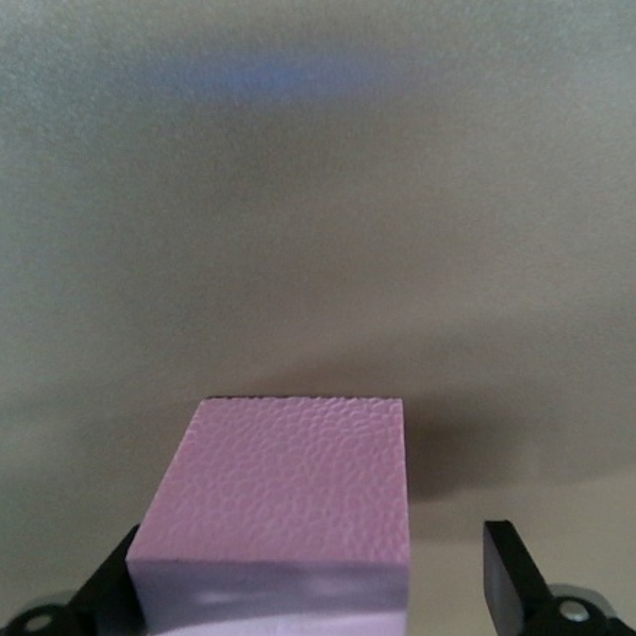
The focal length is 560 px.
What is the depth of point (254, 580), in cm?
11.9
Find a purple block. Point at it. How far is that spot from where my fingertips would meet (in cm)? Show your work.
Where the fingertips would meet: at (326, 531), depth ≈ 16.4 cm
Purple block: at (270, 555), depth ≈ 11.8 cm
Forward = object depth - fingertip depth = 11.8 - 16.4 = -4.6 cm
Right of the fingertips ≈ -0.9 cm
Down from the fingertips ≈ -1.1 cm
Total distance = √(forward² + right² + down²) = √((-4.6)² + (-0.9)² + (-1.1)²) = 4.8 cm
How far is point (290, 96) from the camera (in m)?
0.124
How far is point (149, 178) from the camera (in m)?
0.134
